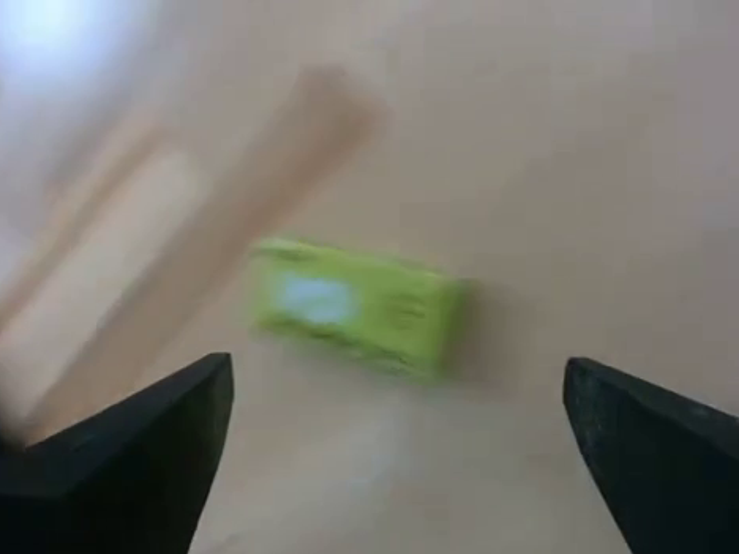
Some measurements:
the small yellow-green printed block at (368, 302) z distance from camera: 14.3cm
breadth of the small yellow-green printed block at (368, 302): 2.8cm
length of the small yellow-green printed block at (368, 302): 6.1cm
